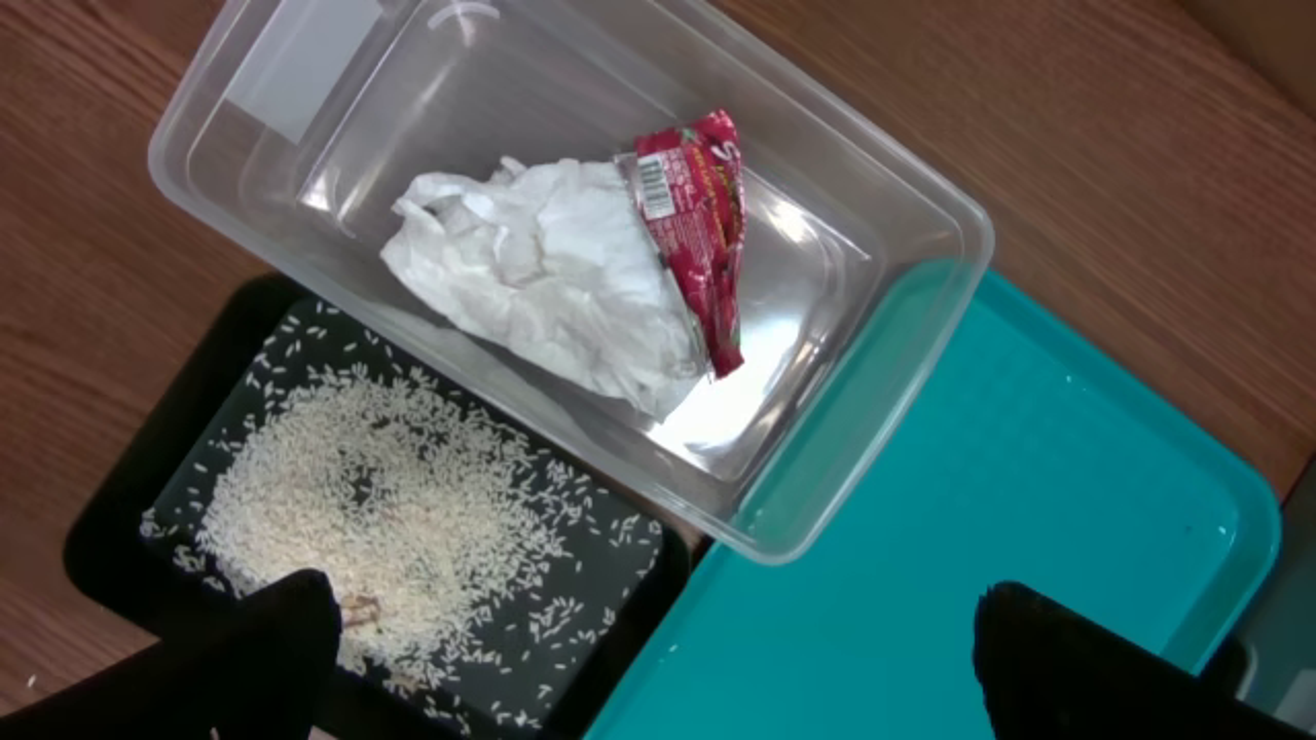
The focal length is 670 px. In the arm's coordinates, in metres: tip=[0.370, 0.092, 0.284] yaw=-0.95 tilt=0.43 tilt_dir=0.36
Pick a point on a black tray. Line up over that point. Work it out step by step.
Black tray: pixel (120, 572)
Spot straight below the gripper: (599, 413)
Error right in the picture ≈ -0.257 m
Error up in the picture ≈ -0.086 m
Picture right, in the arm's axes = (cos(yaw), sin(yaw)) = (cos(-0.95), sin(-0.95)) = (0.582, -0.813)
Picture up, in the arm's axes = (-sin(yaw), cos(yaw)) = (0.813, 0.582)
Move = error right × picture right + error up × picture up = -0.257 × (0.582, -0.813) + (-0.086) × (0.813, 0.582) = (-0.219, 0.159) m
Target = tip + move = (0.370, 0.092) + (-0.219, 0.159) = (0.151, 0.251) m
Length of the move = √((-0.219)² + 0.159²) = 0.271 m
Lined up to begin with (within 0.02 m)? 0.271 ≥ 0.02, so no
